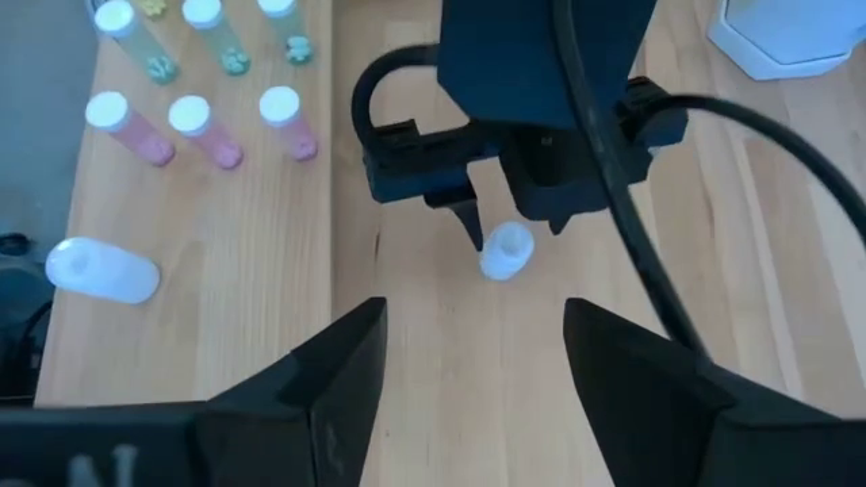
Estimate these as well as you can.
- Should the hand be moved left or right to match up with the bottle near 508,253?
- right
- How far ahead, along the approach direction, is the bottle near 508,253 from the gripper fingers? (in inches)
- 7.8in
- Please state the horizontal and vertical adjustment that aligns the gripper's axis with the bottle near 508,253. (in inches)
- right: 1.7in; down: 2.5in
